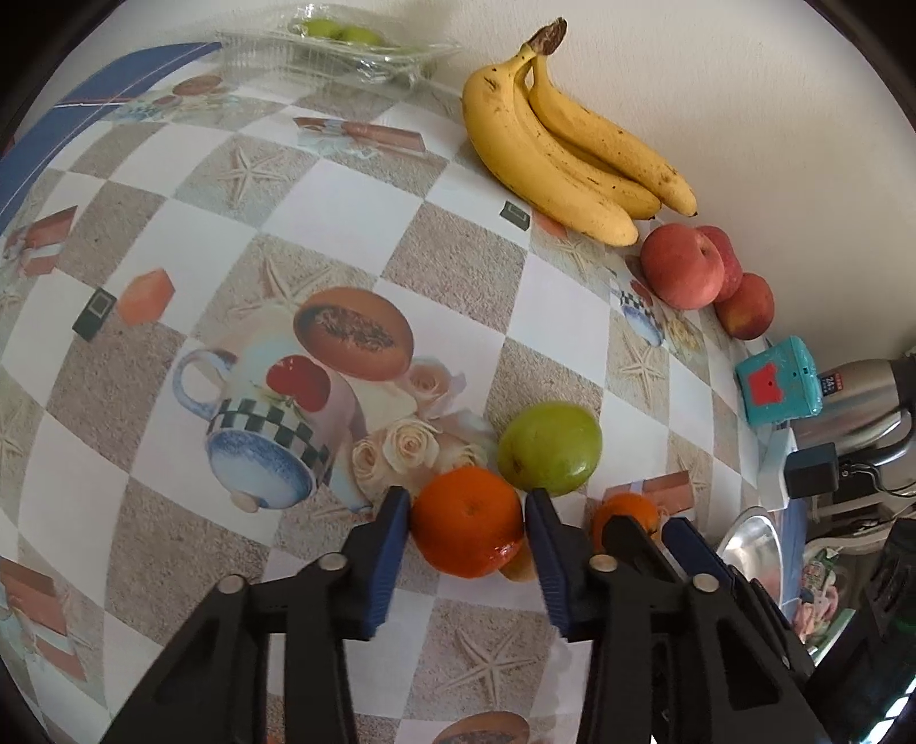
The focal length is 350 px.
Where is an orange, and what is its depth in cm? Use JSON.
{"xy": [465, 518], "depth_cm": 10.8}
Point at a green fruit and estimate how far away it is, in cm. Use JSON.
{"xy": [551, 445], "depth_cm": 12.6}
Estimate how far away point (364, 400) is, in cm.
13.6
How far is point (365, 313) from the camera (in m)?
0.144
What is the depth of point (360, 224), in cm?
15.3
